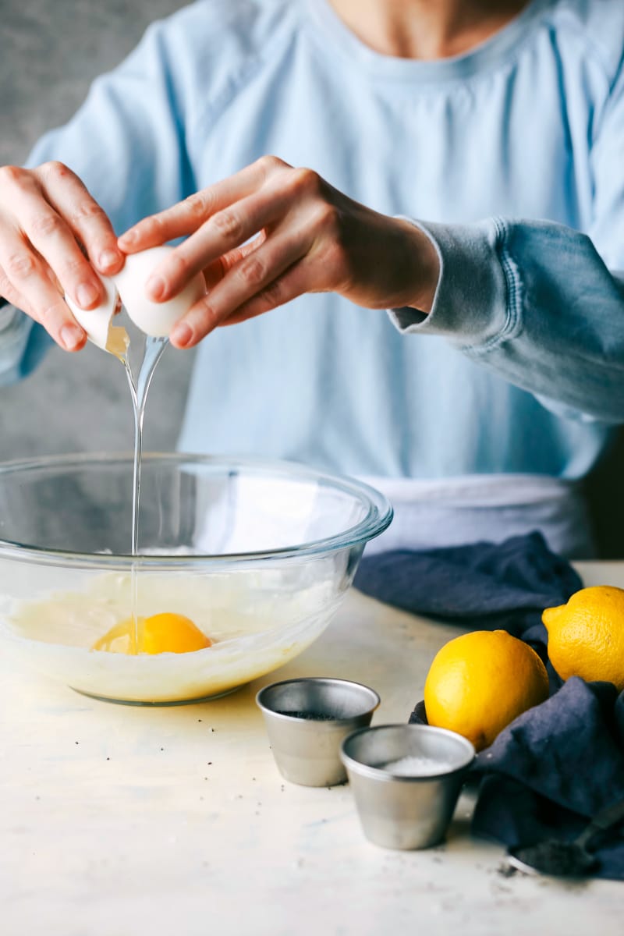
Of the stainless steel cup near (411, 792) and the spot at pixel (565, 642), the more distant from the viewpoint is the spot at pixel (565, 642).
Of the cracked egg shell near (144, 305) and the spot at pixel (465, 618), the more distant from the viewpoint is the spot at pixel (465, 618).
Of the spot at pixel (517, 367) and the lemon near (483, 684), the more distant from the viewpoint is the spot at pixel (517, 367).
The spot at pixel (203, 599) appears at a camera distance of 82.5 cm.
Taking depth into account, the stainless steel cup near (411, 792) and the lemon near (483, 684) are 9.0 cm apart.
